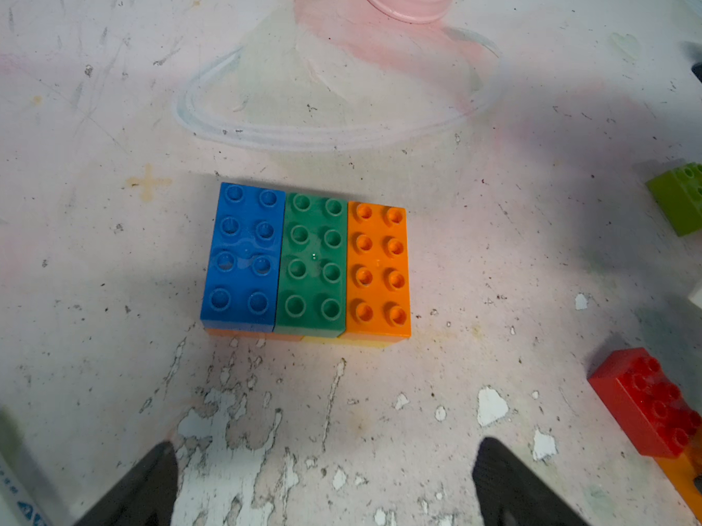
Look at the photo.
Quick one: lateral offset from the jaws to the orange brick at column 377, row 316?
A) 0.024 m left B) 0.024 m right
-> B) 0.024 m right
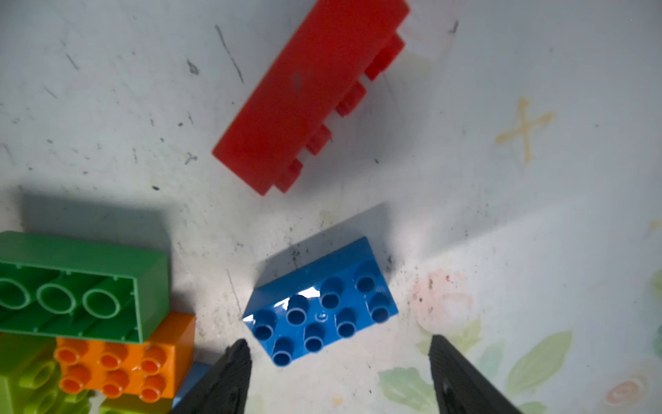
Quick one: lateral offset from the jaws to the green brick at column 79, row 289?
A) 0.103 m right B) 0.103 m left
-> B) 0.103 m left
